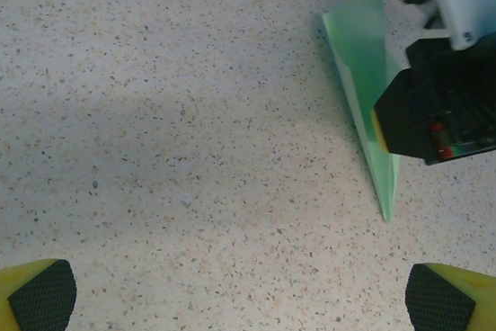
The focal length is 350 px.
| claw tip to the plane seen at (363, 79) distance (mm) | 268 |
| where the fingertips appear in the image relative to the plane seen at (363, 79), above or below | below |
